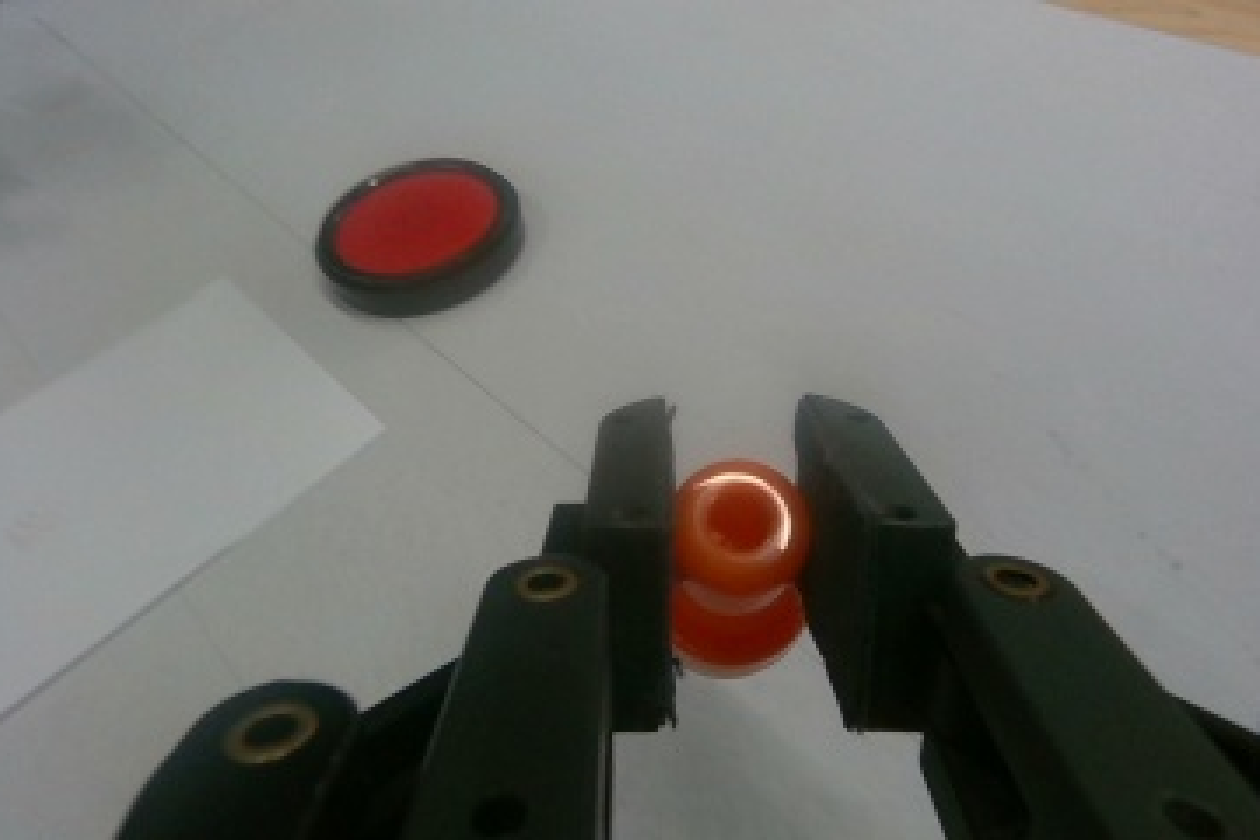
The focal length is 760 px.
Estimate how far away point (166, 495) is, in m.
0.208
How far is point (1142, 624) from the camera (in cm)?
16.2
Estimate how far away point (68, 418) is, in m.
0.230
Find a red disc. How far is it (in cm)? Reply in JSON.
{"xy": [425, 218], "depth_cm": 25.3}
